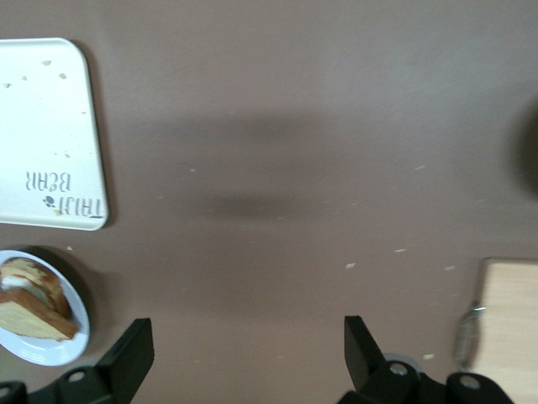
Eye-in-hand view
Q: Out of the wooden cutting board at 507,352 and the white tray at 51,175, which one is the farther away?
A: the white tray
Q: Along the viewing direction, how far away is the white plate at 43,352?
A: 57.3 cm
